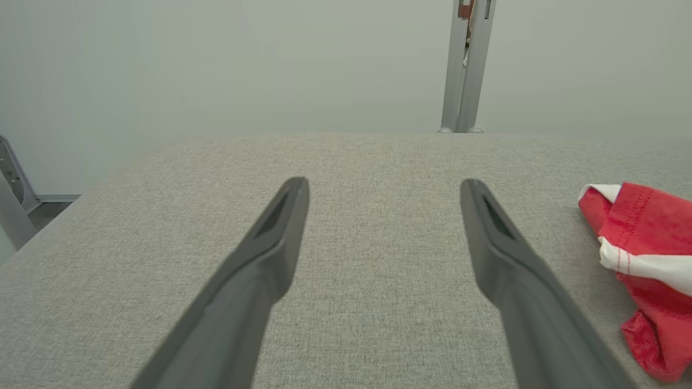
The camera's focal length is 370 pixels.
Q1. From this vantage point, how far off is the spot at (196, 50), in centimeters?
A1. about 70.9 centimeters

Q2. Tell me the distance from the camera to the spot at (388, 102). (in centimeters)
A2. about 75.1 centimeters

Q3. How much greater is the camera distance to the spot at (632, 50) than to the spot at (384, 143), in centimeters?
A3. about 22.2 centimeters

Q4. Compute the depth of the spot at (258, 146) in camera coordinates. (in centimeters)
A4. about 44.5 centimeters

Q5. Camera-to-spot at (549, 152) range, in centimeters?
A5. about 40.0 centimeters

